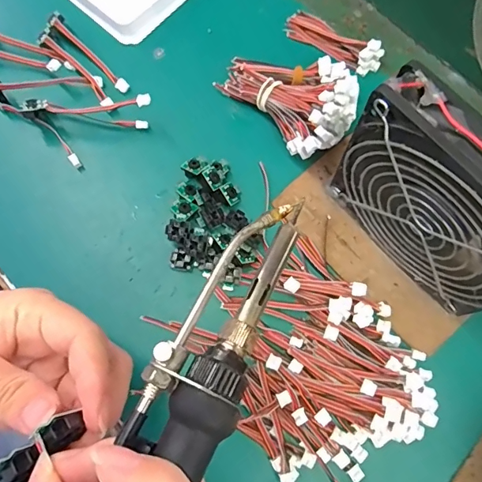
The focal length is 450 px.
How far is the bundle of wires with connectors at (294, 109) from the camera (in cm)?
31.6
